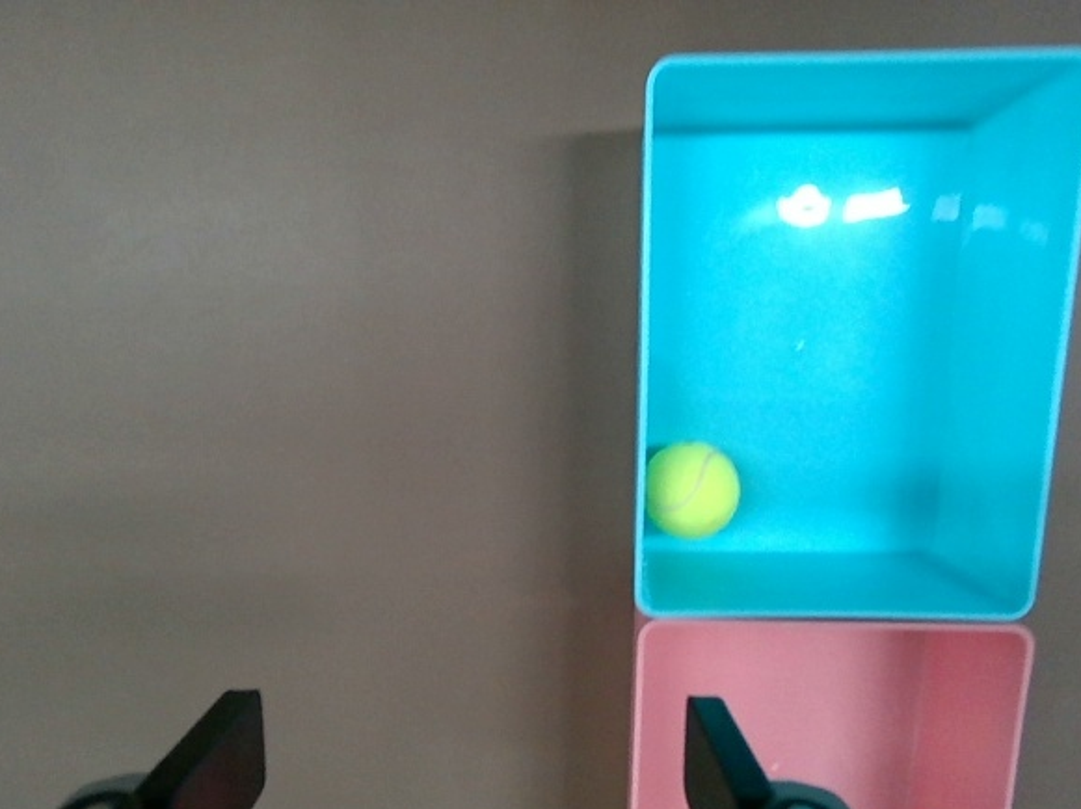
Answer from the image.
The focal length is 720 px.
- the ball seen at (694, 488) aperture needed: 6.3 centimetres.
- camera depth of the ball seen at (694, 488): 46.9 centimetres.
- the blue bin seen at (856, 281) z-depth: 49.7 centimetres.
